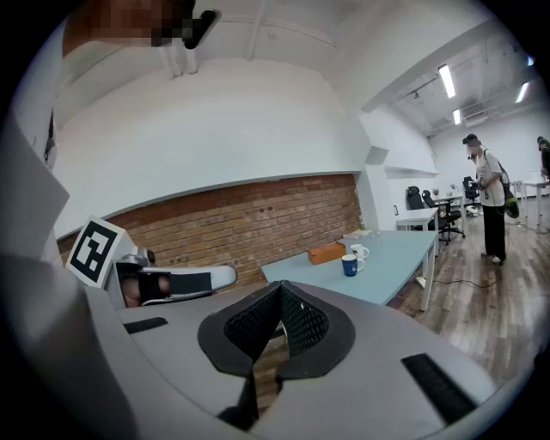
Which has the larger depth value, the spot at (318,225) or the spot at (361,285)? The spot at (318,225) is more distant.
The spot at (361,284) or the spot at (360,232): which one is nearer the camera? The spot at (361,284) is nearer.
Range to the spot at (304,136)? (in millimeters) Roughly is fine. That's 1024 mm.
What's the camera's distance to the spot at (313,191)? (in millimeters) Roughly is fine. It's about 1167 mm away.
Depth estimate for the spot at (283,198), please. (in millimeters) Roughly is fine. It's about 1079 mm away.
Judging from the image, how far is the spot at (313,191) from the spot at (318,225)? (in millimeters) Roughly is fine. Straight line: 322 mm.
